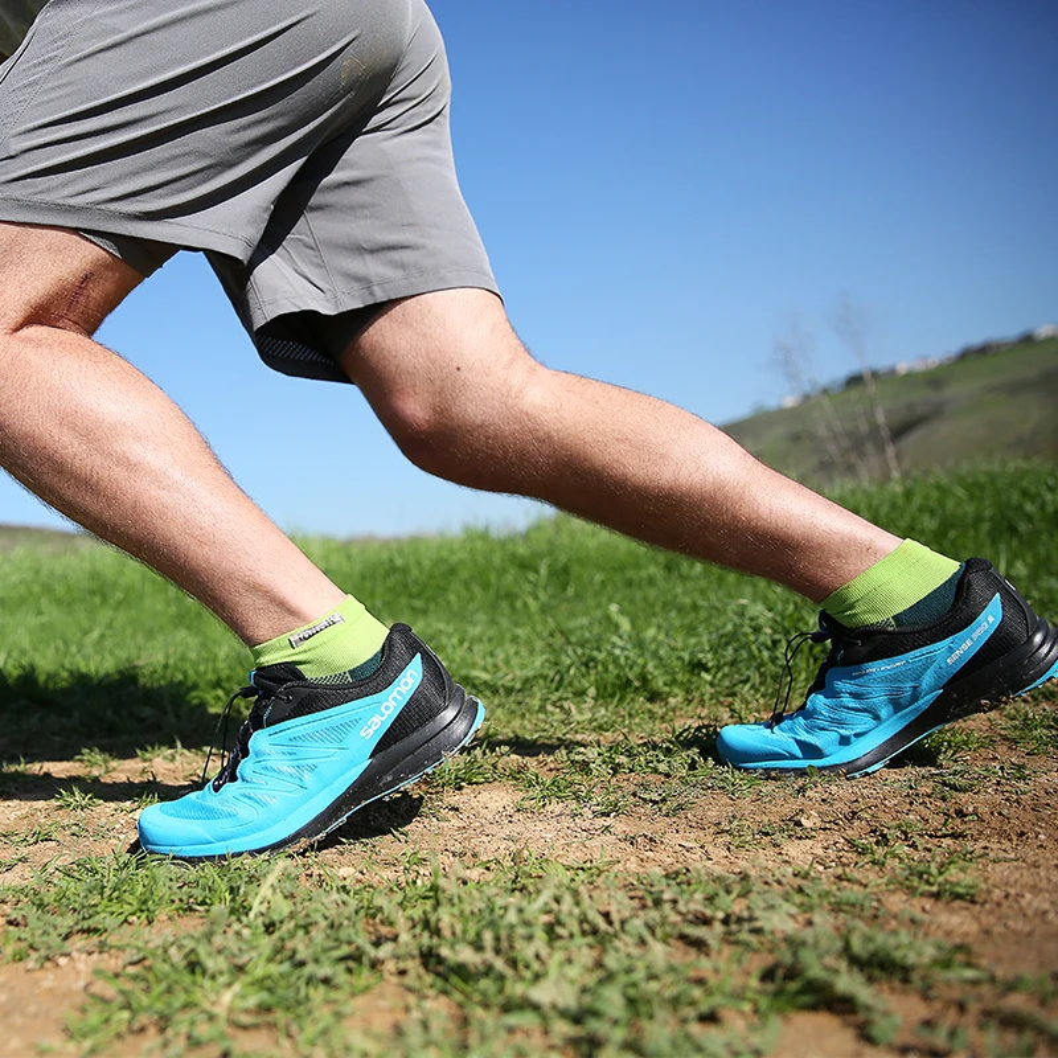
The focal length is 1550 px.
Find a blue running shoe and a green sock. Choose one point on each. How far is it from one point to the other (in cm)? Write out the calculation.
Blue running shoe: at (319, 754), depth ≈ 118.5 cm
Green sock: at (898, 590), depth ≈ 127.1 cm
Offset in the image plane ≈ 47.8 cm
Depth offset = 127.1 − 118.5 = 8.6 cm
Total distance = √(offset in the image plane² + depth offset²) = √(47.8² + 8.6²) = 48.6 cm
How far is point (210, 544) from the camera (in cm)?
118.4
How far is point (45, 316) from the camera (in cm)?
121.6
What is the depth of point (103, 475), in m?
1.19
